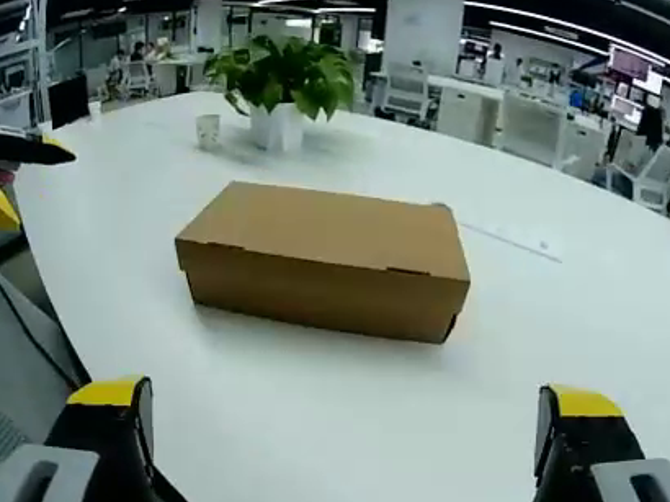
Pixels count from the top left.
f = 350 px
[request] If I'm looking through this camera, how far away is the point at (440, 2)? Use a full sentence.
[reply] The point at (440, 2) lies at roughly 4340 mm from the camera.
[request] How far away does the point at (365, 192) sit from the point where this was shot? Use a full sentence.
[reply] Along the camera's viewing axis, the point at (365, 192) is 674 mm out.
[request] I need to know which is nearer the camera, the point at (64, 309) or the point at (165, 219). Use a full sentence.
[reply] Looking at the point at (64, 309) and the point at (165, 219), what sits nearer the lens is the point at (64, 309).
